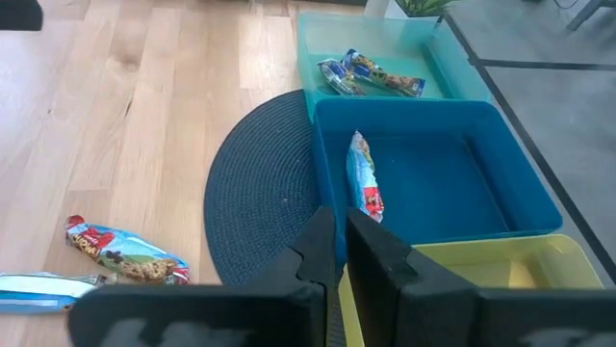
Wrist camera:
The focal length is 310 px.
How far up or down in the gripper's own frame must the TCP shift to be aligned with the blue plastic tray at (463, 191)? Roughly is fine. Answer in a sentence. You'd move 5 inches down.
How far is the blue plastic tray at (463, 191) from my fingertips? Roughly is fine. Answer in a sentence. Distance is 15 inches.
